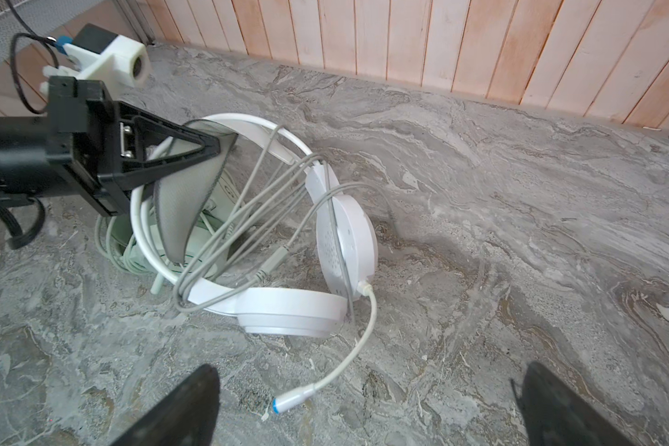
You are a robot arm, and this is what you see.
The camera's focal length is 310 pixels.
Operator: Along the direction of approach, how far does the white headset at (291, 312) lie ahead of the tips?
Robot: 10.1 cm
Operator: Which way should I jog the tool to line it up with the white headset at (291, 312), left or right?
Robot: Left
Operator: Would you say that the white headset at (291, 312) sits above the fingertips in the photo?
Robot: Yes
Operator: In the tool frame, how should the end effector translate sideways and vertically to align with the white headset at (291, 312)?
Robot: 5.1 cm to the left, then 7.4 cm down
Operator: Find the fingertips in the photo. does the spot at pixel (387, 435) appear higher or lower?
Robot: Lower
